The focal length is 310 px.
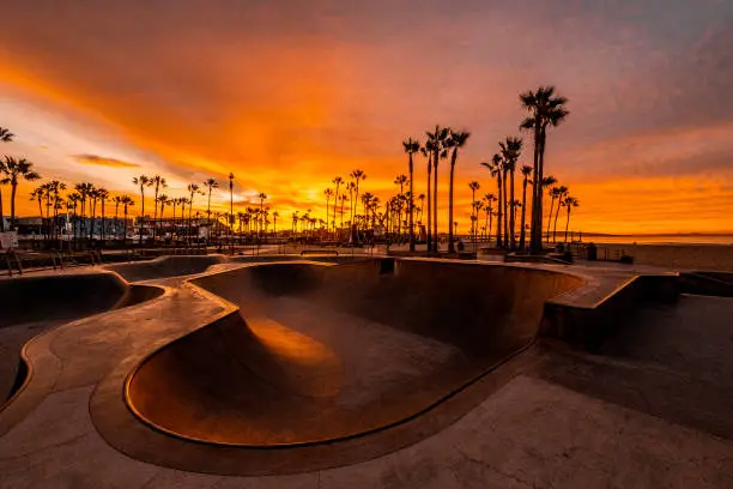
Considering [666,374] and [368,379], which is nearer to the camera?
[666,374]

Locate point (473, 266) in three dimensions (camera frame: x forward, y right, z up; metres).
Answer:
(16.36, 5.69, -1.18)

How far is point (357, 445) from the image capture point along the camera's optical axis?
4422mm

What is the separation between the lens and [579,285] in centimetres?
1191

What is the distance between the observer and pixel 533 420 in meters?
4.90

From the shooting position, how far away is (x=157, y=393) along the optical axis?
6090 millimetres

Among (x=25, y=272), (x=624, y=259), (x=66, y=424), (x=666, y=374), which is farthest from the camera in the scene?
(x=624, y=259)

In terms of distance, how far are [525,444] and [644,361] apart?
17.7 feet

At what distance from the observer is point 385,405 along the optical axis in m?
9.26

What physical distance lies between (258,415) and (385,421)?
3.32m

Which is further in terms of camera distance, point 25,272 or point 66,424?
point 25,272

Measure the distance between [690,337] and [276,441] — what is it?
11.4 meters

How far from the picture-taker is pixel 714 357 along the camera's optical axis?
7.36m

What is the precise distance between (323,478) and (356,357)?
943 centimetres

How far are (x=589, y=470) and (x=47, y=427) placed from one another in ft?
24.3

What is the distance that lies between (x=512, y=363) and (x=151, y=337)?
9219 mm

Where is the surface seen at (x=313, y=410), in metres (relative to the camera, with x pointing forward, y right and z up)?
(8.86, -1.53, -4.77)

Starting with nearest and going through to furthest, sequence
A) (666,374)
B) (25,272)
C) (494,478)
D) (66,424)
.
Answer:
(494,478) < (66,424) < (666,374) < (25,272)

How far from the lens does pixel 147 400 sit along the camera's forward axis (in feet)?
18.9

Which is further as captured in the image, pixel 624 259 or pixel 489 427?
pixel 624 259

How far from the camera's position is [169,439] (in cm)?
434

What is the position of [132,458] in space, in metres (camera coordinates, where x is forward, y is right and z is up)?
(3.91, -2.97, -2.71)

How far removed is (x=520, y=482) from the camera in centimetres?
368
